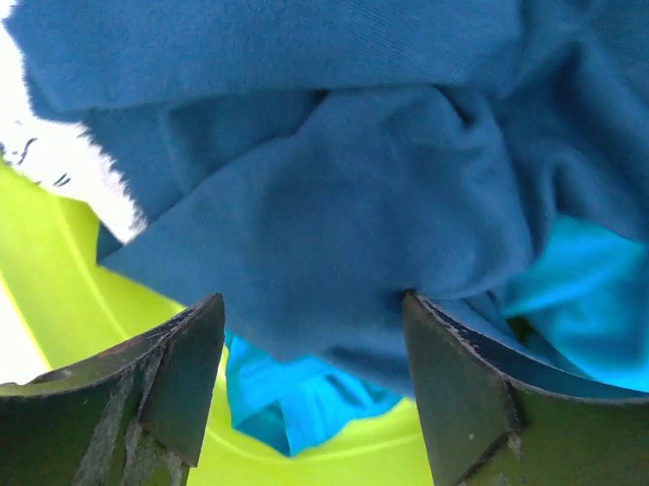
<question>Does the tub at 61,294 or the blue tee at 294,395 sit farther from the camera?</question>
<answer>the blue tee</answer>
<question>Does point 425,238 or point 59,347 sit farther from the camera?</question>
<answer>point 59,347</answer>
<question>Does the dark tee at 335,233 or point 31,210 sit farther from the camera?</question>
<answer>point 31,210</answer>
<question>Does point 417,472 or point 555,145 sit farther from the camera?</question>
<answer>point 417,472</answer>
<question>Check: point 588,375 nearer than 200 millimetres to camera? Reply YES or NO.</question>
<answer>YES</answer>
